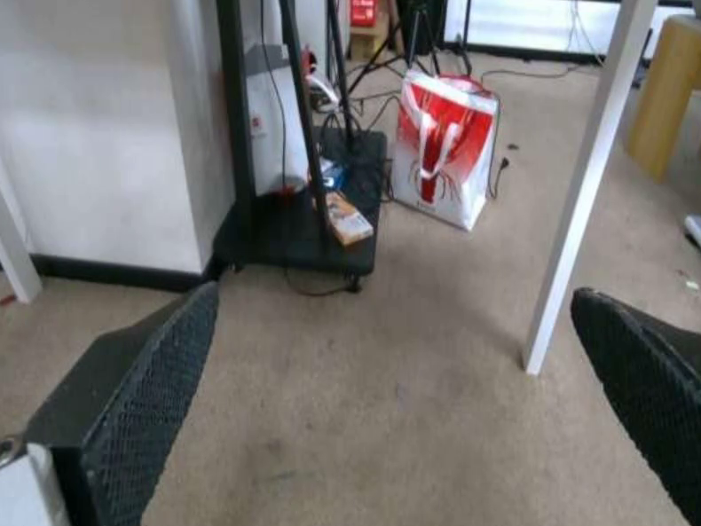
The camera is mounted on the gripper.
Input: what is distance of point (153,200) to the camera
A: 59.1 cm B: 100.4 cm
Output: B: 100.4 cm
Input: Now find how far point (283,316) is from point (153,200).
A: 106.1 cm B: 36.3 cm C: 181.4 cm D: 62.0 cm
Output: B: 36.3 cm
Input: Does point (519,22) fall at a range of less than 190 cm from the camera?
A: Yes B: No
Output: B: No
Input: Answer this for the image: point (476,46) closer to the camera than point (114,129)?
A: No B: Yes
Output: A: No
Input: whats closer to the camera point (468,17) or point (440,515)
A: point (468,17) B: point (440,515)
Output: B: point (440,515)
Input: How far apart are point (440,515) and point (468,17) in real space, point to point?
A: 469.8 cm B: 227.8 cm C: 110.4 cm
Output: B: 227.8 cm
